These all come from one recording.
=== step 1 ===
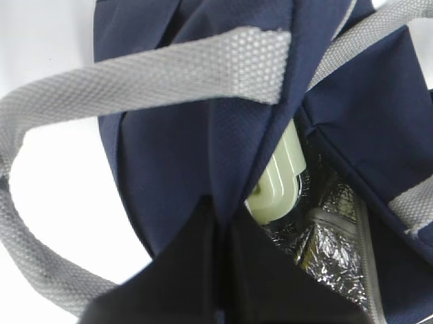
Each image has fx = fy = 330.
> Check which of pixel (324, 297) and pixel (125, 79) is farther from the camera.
pixel (125, 79)
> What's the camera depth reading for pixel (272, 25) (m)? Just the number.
0.092
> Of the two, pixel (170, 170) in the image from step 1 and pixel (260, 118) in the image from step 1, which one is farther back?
pixel (170, 170) in the image from step 1
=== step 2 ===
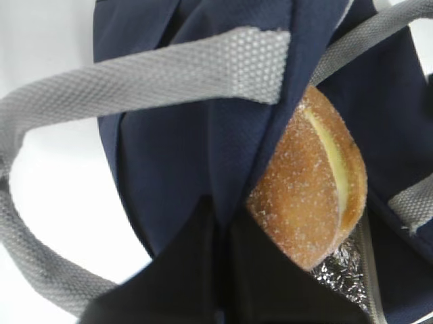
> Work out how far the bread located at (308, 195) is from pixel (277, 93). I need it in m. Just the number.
0.045
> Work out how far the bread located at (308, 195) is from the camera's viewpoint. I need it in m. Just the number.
0.125
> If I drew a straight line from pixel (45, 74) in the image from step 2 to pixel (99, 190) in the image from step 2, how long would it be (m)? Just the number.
0.098
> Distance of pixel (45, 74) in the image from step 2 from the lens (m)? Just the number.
0.254
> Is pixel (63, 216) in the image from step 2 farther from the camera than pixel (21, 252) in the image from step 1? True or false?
true
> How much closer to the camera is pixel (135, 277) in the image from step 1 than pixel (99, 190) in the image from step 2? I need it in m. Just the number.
0.206
